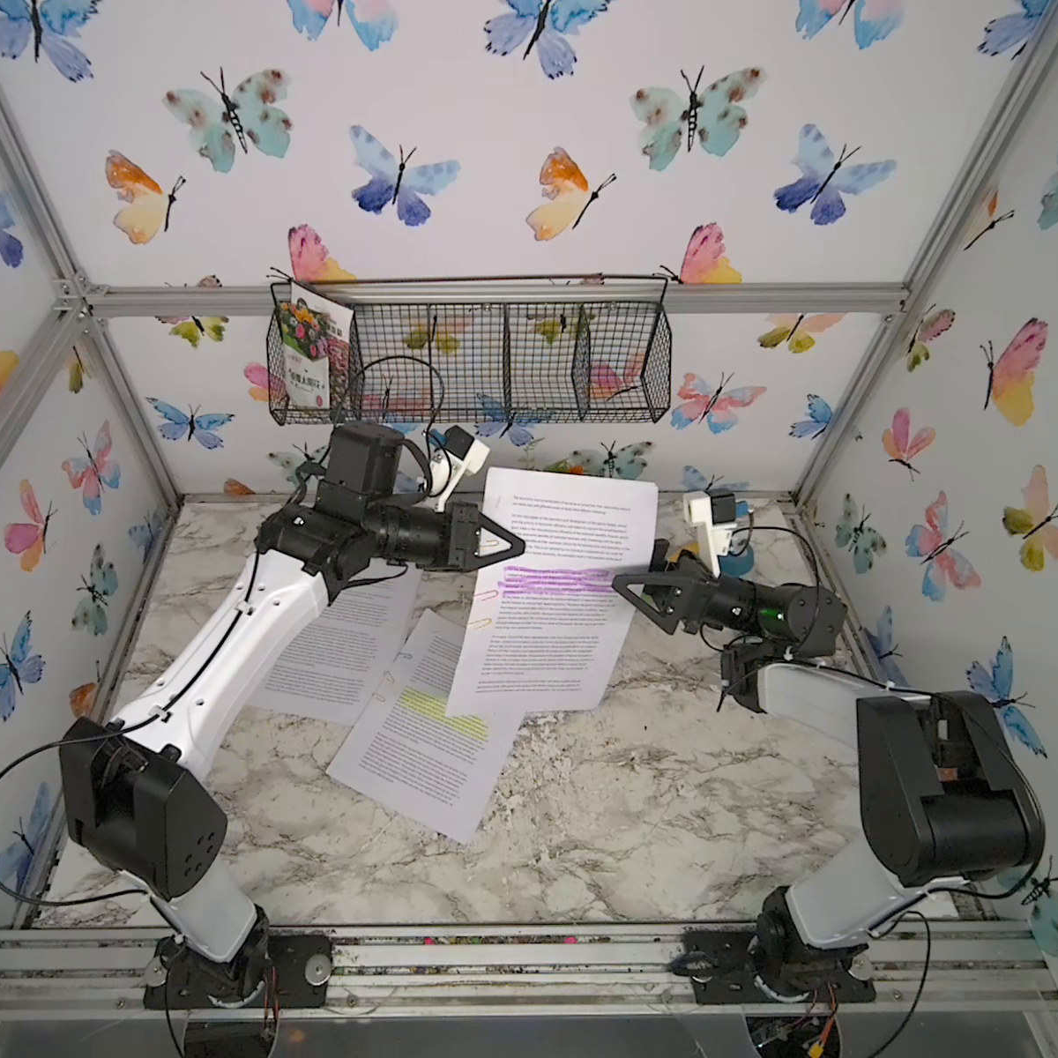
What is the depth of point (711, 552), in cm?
69.3
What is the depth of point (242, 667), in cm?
48.6
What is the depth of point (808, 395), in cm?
110.8
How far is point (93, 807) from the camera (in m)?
0.449
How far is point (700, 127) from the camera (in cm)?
81.1
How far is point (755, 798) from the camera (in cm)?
88.1
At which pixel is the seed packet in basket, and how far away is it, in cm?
(311, 328), 89.6 cm
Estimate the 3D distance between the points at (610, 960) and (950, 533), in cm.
71.3
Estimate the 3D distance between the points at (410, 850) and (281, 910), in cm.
16.7
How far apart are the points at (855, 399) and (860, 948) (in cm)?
80.9
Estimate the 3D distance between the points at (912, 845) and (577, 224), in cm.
79.6
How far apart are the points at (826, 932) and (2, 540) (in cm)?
101.3
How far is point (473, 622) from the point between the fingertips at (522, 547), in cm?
9.6
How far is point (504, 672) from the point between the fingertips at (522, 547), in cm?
15.6
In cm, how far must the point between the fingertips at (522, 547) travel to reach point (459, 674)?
16.2
